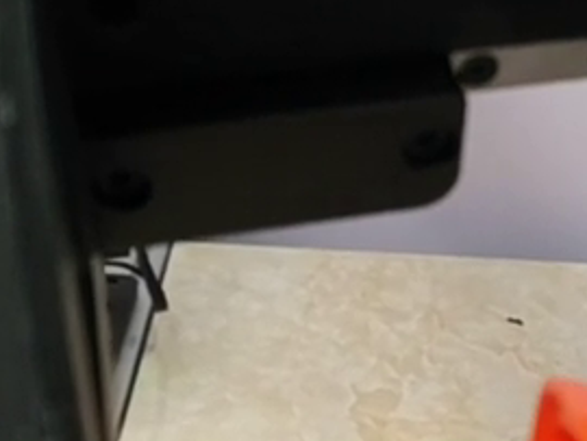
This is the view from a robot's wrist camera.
The 3D distance between pixel (205, 44) and pixel (148, 155) comes to 0.015 meters.
Relative to the camera, pixel (44, 296) sits at a depth of 0.074 meters.
Between pixel (44, 296) and pixel (227, 133), the distance is 0.060 meters.
The camera's distance to pixel (205, 44) comes out to 0.131 meters.
The direct distance between pixel (240, 355) and pixel (46, 385) works out to 0.570 meters.
Between pixel (46, 385) and pixel (148, 155), the one that comes first in depth is pixel (46, 385).
Pixel (240, 355) is at a depth of 0.637 meters.
The camera sees pixel (353, 122) at a depth of 0.134 meters.
